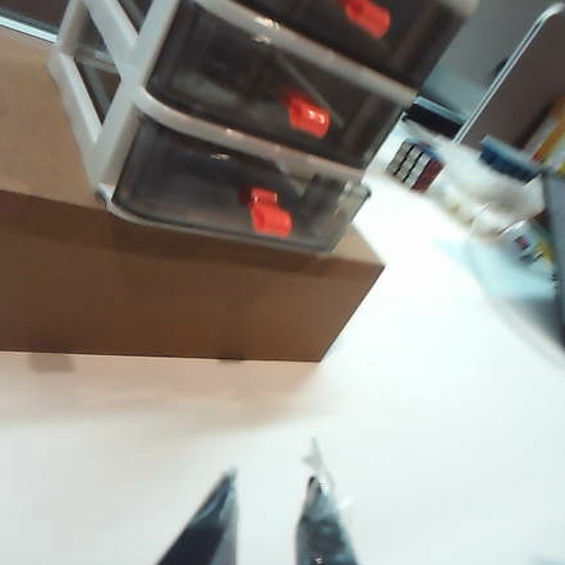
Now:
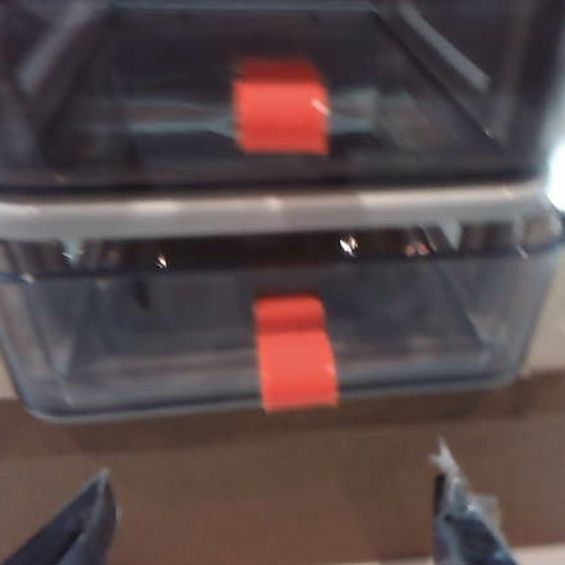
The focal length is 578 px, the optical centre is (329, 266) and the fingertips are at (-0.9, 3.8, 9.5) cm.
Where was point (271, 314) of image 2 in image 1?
[258, 195]
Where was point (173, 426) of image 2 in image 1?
[169, 244]
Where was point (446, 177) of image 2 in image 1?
[333, 158]
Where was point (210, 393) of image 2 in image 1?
[214, 224]
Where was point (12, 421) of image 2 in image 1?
[86, 222]
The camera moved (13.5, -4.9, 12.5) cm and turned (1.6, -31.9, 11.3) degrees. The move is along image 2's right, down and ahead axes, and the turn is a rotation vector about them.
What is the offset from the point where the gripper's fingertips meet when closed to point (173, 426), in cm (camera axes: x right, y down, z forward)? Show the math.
Same point in image 1: (169, 244)
Lens distortion: small
With the camera's turn undone = (169, 244) rotated by (-1.6, 31.9, -11.3) degrees = (498, 260)
Shift in x = 498 - 173 = 325 px
Pixels from centre = 498 - 329 = 169 px
Depth = (focal length × move right - pixels from centre × move ahead) / shift = (578 × 13.5 - 169 × 12.5) / 325 = (7803 - 2112.5) / 325 = 5690.5 / 325 = 17.5 cm
Right of the camera = (x - centre x) × depth / focal length = (173 - 329) × 17.5 / 578 = -4.7 cm
Down from the camera = (y - centre y) × depth / focal length = (426 - 266) × 17.5 / 578 = 4.8 cm
Offset = (right, down, depth) - fingertips = (-4.7, 4.8, 17.5) - (-0.9, 3.8, 9.5) = (-3.8, 1.0, 8.0) cm
Between the fingers? no
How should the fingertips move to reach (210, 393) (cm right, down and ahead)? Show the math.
Same point in image 1: (214, 224)
Lens distortion: small
With the camera's turn undone = (214, 224) rotated by (-1.6, 31.9, -11.3) degrees = (540, 230)
Shift in x = 540 - 210 = 330 px
Pixels from centre = 540 - 329 = 211 px
Depth = (focal length × move right - pixels from centre × move ahead) / shift = (578 × 13.5 - 211 × 12.5) / 330 = (7803 - 2637.5) / 330 = 5165.5 / 330 = 15.7 cm
Right of the camera = (x - centre x) × depth / focal length = (210 - 329) × 15.7 / 578 = -3.2 cm
Down from the camera = (y - centre y) × depth / focal length = (393 - 266) × 15.7 / 578 = 3.4 cm
Offset = (right, down, depth) - fingertips = (-3.2, 3.4, 15.7) - (-0.9, 3.8, 9.5) = (-2.3, -0.4, 6.2) cm
Between the fingers? no
